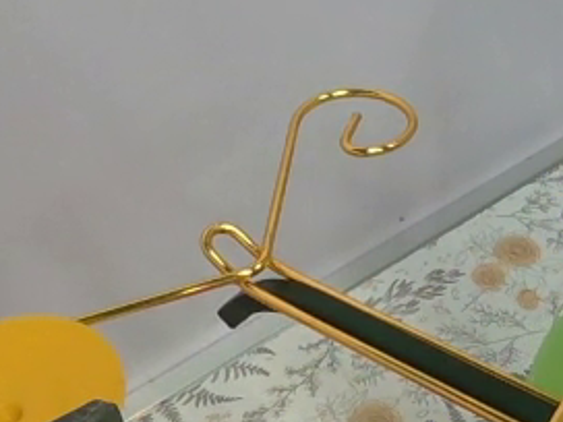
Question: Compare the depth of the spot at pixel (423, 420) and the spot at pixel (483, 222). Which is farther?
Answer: My answer is the spot at pixel (483, 222).

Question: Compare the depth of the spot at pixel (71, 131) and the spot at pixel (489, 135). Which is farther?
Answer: My answer is the spot at pixel (489, 135).

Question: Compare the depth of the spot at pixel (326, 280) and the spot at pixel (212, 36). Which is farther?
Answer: My answer is the spot at pixel (326, 280).

